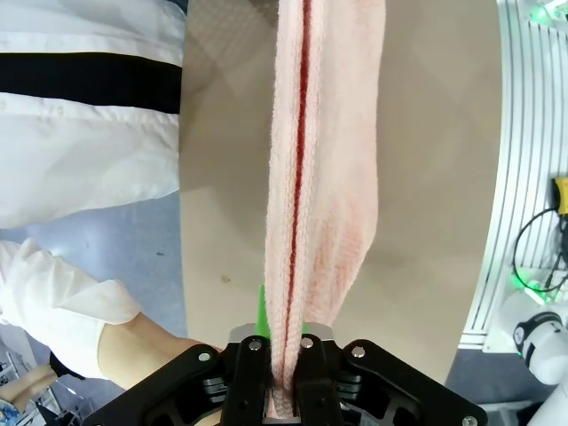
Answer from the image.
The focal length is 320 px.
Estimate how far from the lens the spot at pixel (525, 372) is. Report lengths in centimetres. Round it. 143
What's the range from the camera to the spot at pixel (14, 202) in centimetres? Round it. 31
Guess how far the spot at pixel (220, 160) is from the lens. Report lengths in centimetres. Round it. 59
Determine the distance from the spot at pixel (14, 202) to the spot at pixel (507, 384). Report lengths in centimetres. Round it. 236
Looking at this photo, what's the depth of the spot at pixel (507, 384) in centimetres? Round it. 147
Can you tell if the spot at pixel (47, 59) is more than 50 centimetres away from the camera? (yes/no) no
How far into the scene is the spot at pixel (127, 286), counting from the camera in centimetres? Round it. 187
